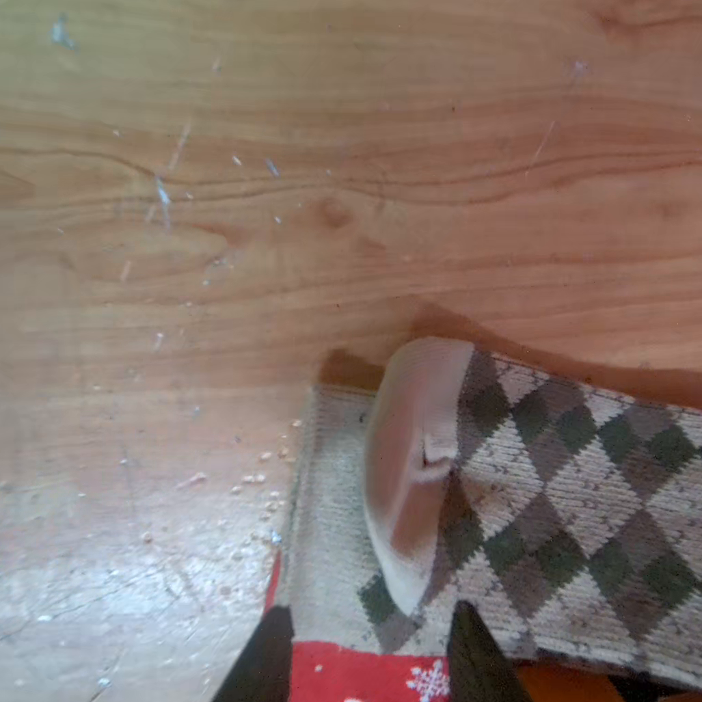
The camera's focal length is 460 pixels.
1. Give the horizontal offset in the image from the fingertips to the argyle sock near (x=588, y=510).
right by 6.5 cm
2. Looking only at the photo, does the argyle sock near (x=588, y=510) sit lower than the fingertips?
no
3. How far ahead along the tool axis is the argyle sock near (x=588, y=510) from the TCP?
4.6 cm
